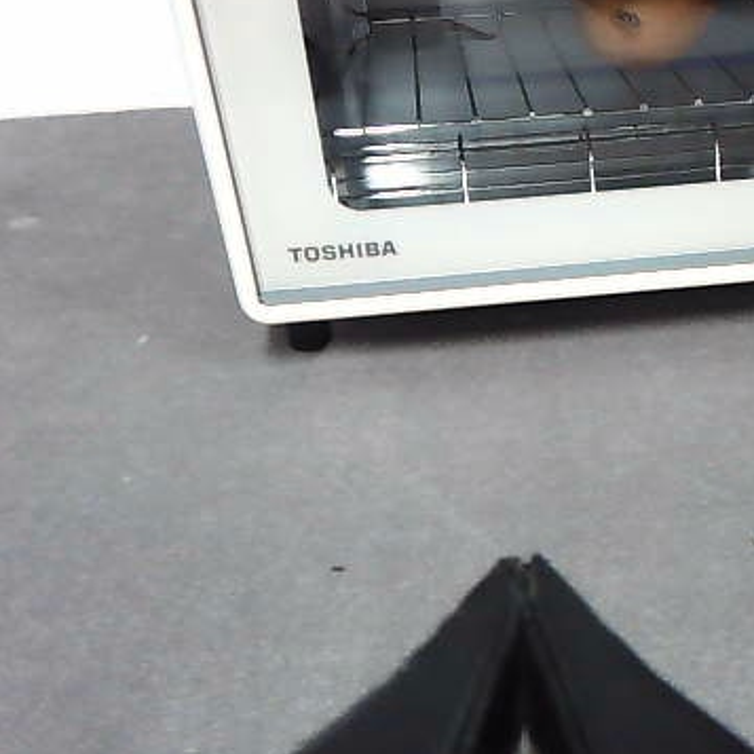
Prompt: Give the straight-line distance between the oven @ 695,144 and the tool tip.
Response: Distance is 0.285 metres.

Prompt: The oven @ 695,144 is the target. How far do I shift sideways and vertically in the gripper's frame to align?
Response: You'd move 0.066 metres right and 0.032 metres up.

